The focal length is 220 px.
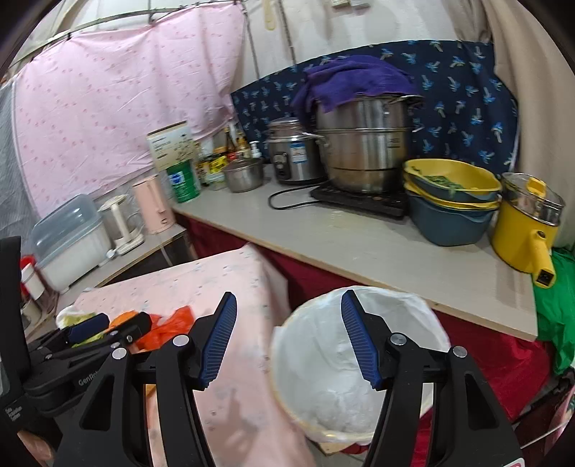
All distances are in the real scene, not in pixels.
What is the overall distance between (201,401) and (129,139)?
113.3cm

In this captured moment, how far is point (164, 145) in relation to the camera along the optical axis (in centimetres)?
82.1

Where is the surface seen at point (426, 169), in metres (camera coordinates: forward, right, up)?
(0.454, 0.338, 0.177)

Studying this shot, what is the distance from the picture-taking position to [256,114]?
111.3cm

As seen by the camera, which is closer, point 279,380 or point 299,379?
point 279,380

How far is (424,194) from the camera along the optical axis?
1.174 feet

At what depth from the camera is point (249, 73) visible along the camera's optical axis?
3.477 ft

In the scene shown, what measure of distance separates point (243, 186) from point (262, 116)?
0.516 meters

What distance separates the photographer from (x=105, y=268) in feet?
2.211

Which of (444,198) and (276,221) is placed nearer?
(444,198)

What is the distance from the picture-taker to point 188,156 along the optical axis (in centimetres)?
91.5

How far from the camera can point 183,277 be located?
0.504m

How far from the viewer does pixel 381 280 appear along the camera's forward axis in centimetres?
35.0

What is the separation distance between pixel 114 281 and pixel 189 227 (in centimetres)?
46.0

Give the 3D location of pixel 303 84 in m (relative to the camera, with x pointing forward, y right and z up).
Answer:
(0.474, 0.038, 0.407)

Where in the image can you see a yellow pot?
(525, 230)

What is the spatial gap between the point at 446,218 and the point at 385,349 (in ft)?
1.233

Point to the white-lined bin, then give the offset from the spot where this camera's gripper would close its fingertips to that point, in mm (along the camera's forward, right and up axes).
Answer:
(316, 359), offset (262, 53, -195)

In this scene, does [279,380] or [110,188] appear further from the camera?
[110,188]
